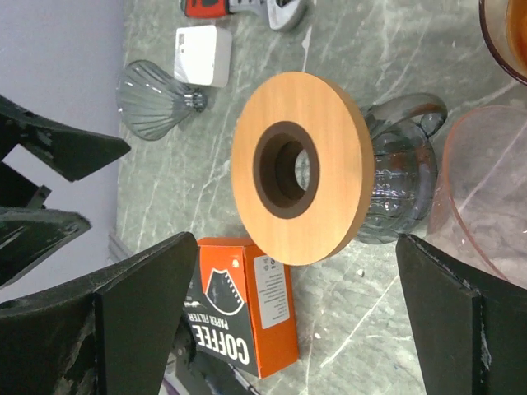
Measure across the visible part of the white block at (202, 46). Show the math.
Actual size: about 7.0 cm
Edges: (200, 85), (204, 25)
Size in the image = sqrt((204 - 200)^2 + (85 - 25)^2) = 60 px
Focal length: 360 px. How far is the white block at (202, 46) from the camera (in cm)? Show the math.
Depth = focal length * actual size / size in the image = 360 * 7.0 / 60 = 42.0 cm
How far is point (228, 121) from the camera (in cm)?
45.0
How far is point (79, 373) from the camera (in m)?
0.074
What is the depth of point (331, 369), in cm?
35.9
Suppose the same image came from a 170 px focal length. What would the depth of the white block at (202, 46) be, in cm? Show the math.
Depth = focal length * actual size / size in the image = 170 * 7.0 / 60 = 19.8 cm
